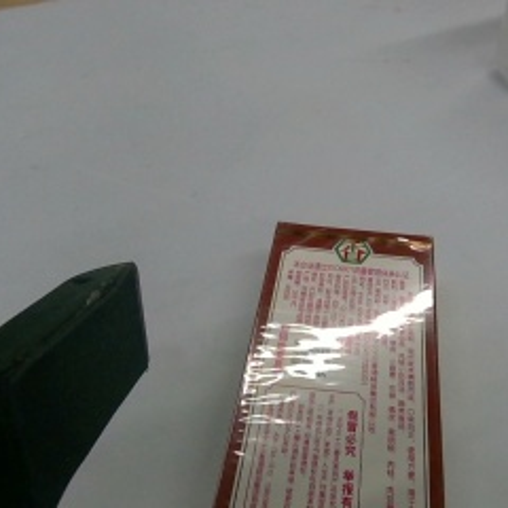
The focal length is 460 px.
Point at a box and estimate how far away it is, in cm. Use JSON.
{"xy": [339, 371], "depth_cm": 13.9}
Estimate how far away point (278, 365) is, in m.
0.140
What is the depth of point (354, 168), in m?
0.230
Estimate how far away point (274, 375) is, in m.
0.137
